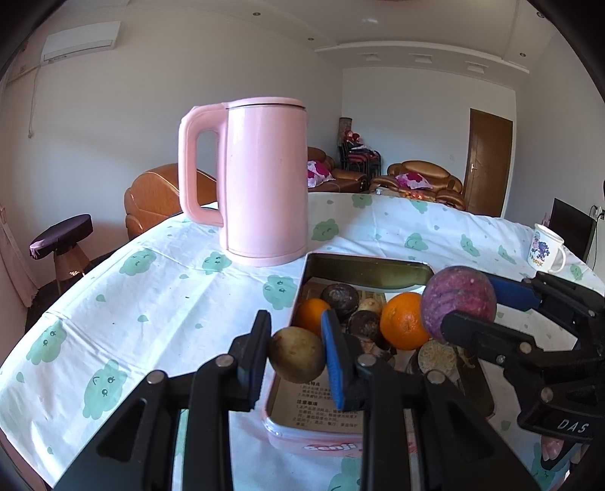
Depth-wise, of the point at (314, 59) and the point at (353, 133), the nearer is the point at (314, 59).
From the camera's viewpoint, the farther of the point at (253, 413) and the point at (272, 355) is the point at (253, 413).
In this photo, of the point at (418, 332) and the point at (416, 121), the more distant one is the point at (416, 121).
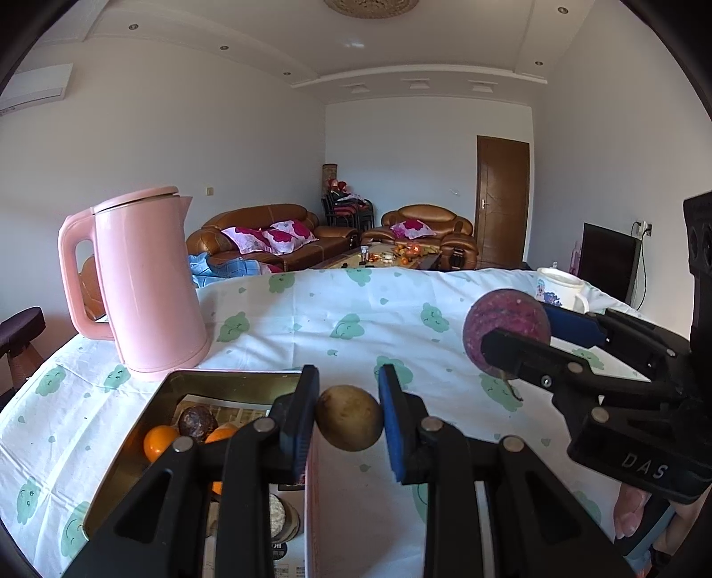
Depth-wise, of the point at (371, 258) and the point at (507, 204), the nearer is the point at (371, 258).
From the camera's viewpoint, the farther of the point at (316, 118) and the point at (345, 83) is the point at (316, 118).
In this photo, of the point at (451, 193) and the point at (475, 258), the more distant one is the point at (451, 193).
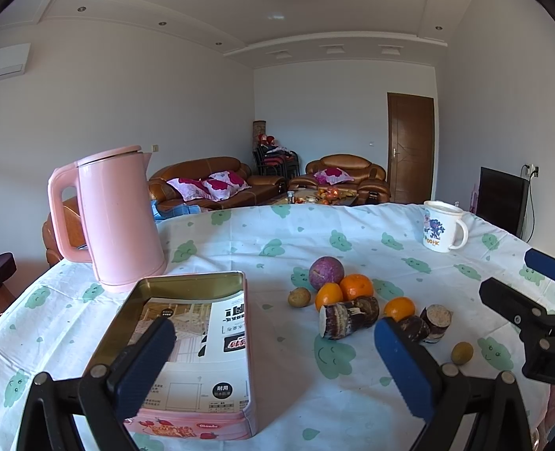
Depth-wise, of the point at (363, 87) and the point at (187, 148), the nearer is the point at (187, 148).
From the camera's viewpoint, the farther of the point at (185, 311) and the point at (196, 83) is the point at (196, 83).
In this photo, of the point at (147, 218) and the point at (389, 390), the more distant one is the point at (147, 218).
